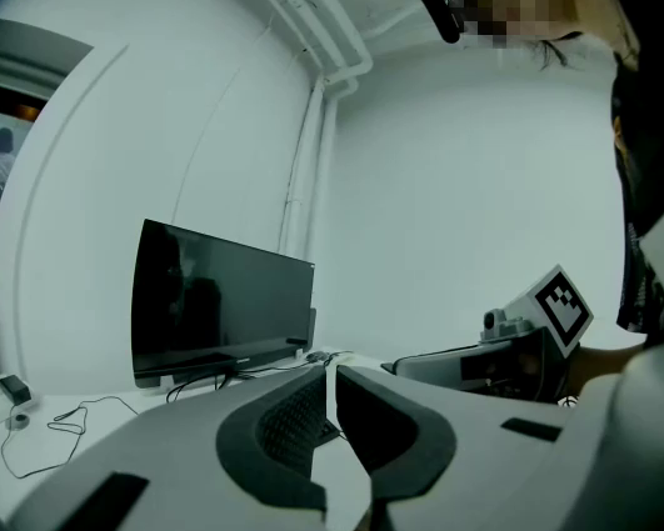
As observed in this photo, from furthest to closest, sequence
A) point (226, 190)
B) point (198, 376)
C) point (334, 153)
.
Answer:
point (334, 153)
point (226, 190)
point (198, 376)

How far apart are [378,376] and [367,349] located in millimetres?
1056

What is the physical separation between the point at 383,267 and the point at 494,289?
59.5 centimetres

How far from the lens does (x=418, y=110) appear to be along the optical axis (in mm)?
1075

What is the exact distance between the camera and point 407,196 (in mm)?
1049

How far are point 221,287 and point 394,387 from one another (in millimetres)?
527

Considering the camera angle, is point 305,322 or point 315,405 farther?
point 305,322

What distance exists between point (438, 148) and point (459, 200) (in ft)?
1.258

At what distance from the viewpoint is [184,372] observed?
37.4 cm

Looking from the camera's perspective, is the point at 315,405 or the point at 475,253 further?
the point at 475,253

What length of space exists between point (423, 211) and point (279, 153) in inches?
34.44

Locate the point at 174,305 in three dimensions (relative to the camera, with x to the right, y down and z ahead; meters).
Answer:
(-0.380, 0.095, 0.372)

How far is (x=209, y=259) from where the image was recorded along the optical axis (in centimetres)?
45.2

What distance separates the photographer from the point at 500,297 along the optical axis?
0.743m

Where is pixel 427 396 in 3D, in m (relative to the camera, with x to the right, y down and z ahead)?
(0.040, 0.054, 0.064)

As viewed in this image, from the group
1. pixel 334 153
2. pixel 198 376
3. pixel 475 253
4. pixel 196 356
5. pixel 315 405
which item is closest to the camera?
pixel 315 405

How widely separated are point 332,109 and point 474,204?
4.379 ft

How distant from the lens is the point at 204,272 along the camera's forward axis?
44.0 centimetres

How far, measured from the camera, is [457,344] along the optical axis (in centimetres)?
81.3

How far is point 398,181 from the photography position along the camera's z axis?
3.566 ft

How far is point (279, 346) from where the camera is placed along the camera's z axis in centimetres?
65.0

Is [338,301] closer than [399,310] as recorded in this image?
No

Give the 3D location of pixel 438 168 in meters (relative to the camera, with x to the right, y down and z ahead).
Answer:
(0.627, -0.580, 0.973)
